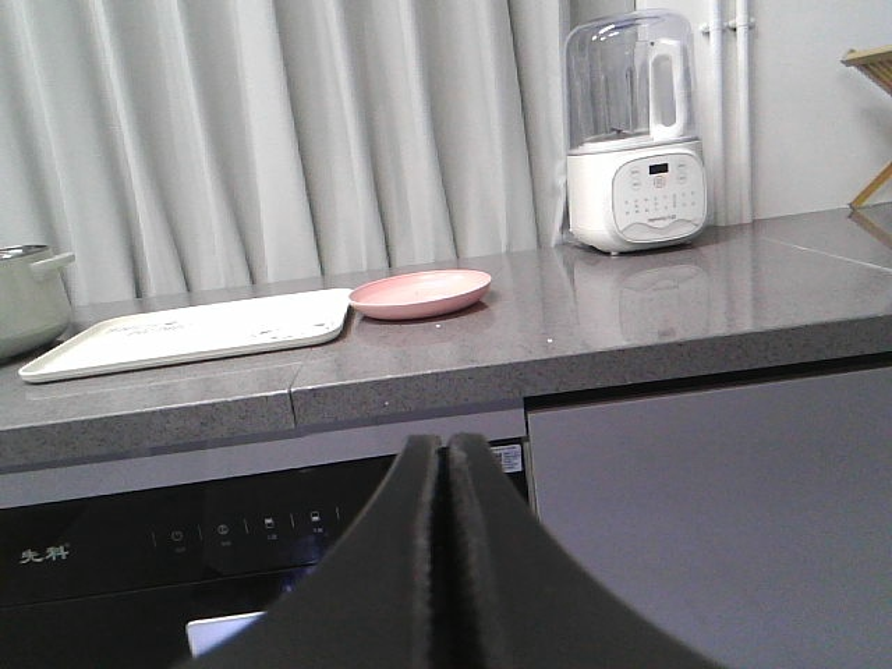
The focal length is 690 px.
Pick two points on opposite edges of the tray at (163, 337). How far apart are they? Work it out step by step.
True size ≈ 37.8 cm
Edge pixels: (44, 354), (346, 312)
Apparent size = √((346 - 44)² + (354 - 312)²) = 305 px
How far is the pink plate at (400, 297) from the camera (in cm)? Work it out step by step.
True size ≈ 17.5 cm
Edge pixels: (352, 304), (488, 285)
Apparent size = √((488 - 352)² + (304 - 285)²) = 137 px
Depth = focal length · true size / apparent size = 690 · 17.5 / 137 = 88.1 cm
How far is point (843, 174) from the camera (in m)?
1.21
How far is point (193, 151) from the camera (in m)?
1.24
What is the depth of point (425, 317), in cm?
84.5
